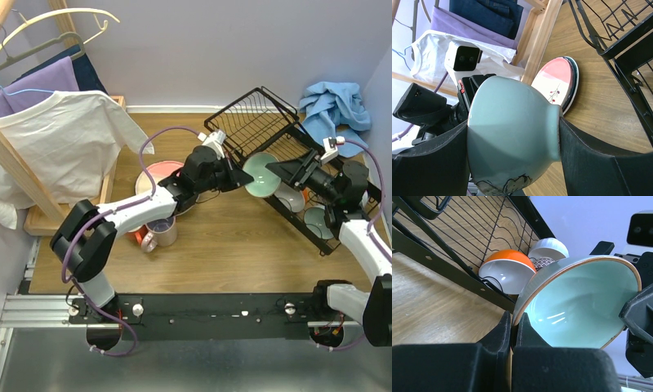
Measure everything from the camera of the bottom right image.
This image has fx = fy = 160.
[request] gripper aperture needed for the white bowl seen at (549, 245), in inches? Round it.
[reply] 2 in
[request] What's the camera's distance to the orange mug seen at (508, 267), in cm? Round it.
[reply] 30 cm
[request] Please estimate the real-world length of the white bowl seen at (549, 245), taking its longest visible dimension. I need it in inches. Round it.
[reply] 4 in
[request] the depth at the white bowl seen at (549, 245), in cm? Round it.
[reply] 41 cm
